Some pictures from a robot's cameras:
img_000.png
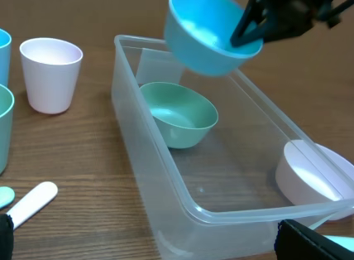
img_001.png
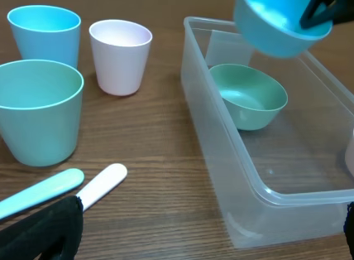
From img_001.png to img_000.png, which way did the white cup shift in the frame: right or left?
left
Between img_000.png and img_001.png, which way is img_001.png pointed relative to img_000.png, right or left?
left
